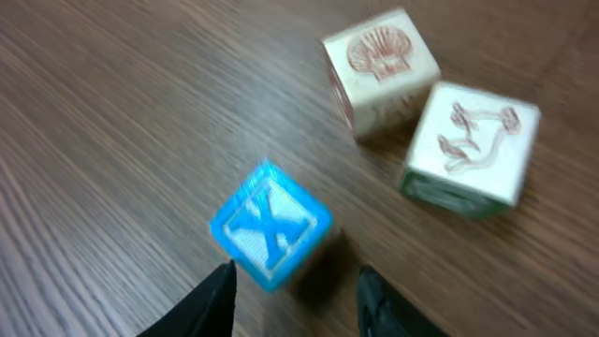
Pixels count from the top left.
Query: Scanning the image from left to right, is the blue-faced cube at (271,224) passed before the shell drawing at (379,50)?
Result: yes
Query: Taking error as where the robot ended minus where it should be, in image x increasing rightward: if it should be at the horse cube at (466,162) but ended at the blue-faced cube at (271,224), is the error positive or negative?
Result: negative
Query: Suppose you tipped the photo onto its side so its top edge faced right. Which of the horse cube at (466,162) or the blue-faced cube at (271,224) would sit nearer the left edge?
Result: the blue-faced cube
